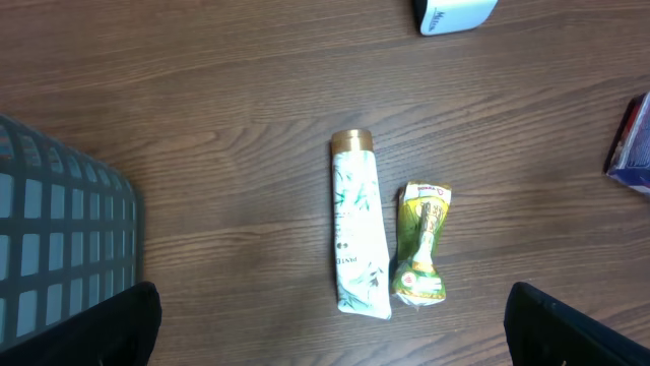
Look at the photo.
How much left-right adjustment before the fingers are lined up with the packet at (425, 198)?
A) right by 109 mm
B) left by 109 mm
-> A
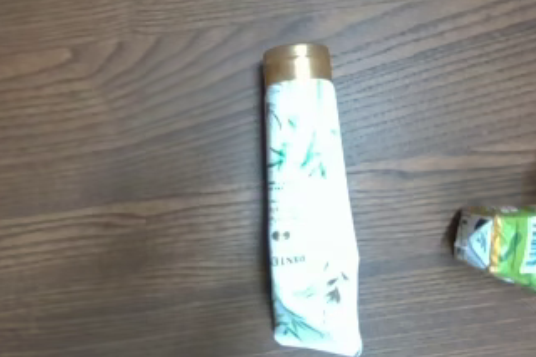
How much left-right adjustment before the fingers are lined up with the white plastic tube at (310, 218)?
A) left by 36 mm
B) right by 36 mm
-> B
